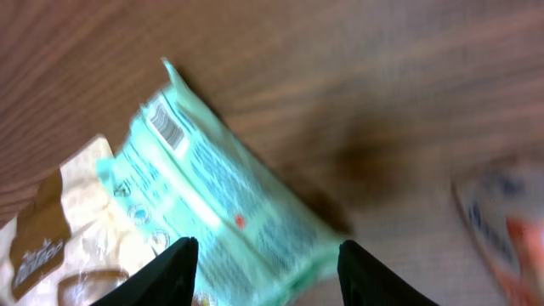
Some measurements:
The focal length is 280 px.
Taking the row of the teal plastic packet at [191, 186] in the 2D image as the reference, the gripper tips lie below it.
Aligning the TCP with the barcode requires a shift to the left.
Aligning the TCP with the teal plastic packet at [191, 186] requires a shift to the left.
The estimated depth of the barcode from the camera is 13.3 cm.
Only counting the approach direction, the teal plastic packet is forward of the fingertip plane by 4.1 cm.
